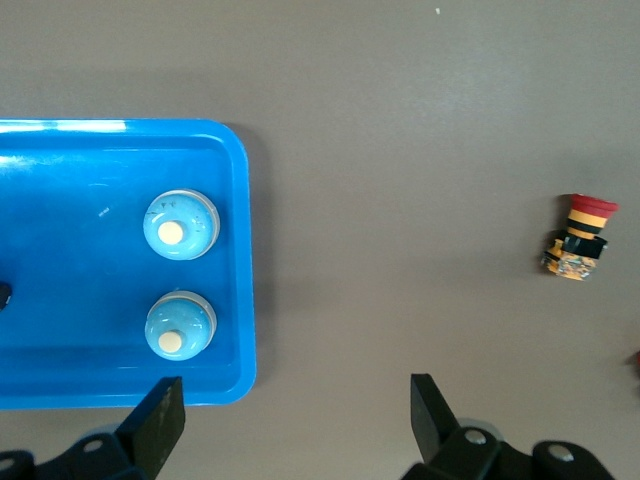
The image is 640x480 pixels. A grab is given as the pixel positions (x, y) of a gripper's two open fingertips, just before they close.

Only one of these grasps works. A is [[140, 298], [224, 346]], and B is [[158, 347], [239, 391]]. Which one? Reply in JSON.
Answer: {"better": "A", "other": "slips"}

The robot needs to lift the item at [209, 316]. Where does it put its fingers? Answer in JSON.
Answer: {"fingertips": [[143, 298], [220, 346]]}

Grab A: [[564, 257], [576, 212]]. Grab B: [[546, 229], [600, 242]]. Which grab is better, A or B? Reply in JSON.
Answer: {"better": "B", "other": "too_narrow"}

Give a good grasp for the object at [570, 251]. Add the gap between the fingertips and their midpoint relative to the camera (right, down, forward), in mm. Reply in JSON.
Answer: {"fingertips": [[540, 221], [606, 251]], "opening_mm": 78, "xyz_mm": [243, -5, 370]}

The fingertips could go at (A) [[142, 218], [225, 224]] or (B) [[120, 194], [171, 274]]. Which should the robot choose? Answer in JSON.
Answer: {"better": "A", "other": "slips"}

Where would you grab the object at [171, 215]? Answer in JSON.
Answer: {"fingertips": [[157, 182], [210, 261]]}

